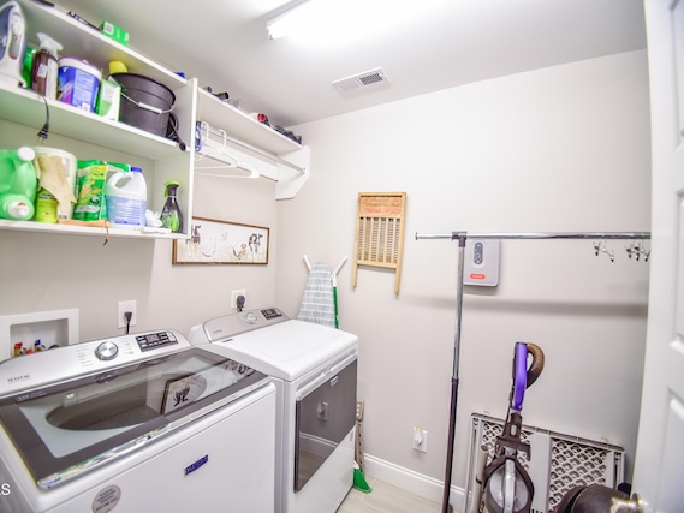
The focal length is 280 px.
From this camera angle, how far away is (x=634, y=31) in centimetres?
130

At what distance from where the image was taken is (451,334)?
1.78m

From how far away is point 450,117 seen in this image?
1.81 meters

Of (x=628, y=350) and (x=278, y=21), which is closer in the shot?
(x=278, y=21)

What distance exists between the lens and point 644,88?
4.63ft

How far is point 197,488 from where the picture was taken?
841 millimetres

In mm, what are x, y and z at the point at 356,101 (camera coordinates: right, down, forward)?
(93, -1068, 1959)

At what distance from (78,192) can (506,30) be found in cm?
192

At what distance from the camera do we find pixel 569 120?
5.08 ft

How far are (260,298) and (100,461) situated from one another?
5.26 ft

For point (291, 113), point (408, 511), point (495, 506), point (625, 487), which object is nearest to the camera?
point (495, 506)

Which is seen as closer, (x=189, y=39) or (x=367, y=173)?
(x=189, y=39)

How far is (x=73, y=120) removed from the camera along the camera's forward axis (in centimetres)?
102

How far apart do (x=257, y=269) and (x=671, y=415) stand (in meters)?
2.11

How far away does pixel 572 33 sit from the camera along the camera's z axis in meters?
1.33

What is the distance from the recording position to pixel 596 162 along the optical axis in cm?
150

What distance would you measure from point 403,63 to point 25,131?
1739mm

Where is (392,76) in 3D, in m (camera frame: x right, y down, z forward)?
(0.29, -1.06, 1.67)

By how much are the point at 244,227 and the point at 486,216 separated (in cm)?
162

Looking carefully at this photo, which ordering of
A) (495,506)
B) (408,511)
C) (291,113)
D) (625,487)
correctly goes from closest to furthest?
(495,506)
(625,487)
(408,511)
(291,113)

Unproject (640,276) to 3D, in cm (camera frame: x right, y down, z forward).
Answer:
(142, 10, 142)

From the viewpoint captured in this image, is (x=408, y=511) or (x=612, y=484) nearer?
(x=612, y=484)

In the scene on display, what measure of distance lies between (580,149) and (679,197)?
1056 mm
